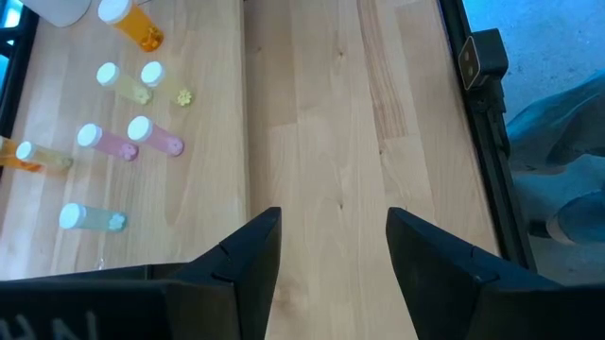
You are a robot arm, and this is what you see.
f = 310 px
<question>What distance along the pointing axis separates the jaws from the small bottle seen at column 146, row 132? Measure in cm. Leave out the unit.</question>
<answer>21.1</answer>
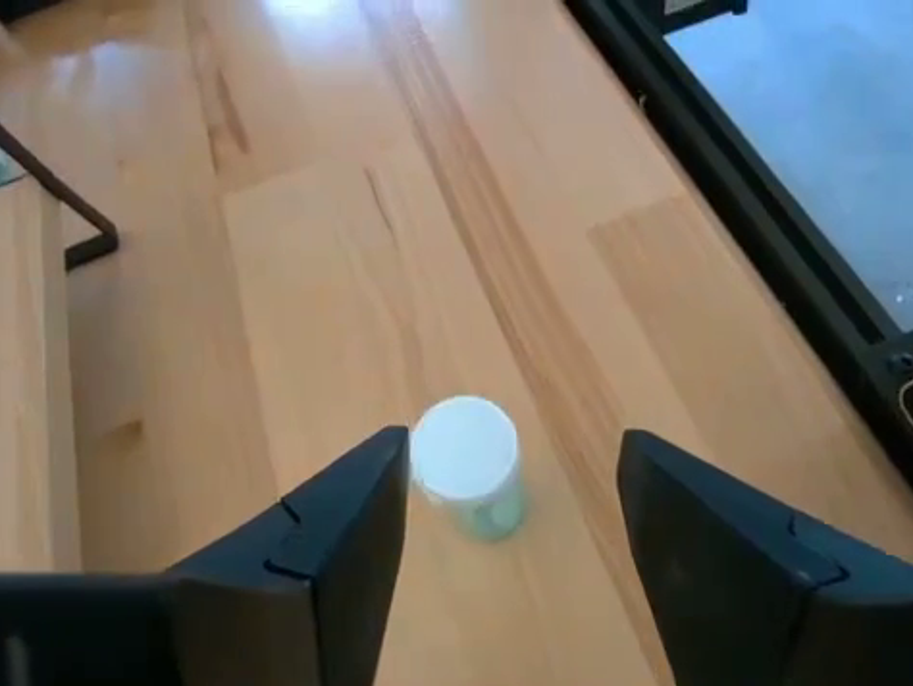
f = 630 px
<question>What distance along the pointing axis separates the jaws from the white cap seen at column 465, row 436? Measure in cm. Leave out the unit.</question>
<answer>4.0</answer>
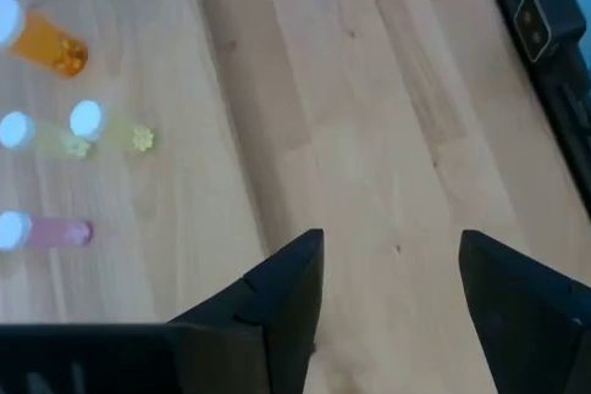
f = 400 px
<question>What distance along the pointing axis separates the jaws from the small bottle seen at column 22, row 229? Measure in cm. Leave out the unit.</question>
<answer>15.7</answer>
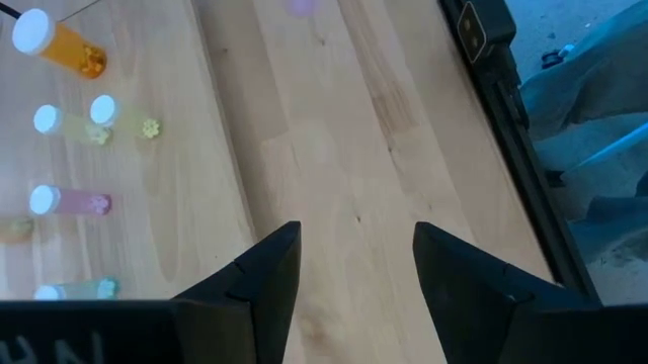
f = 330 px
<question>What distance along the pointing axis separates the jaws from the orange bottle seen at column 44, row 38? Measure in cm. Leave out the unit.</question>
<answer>24.6</answer>
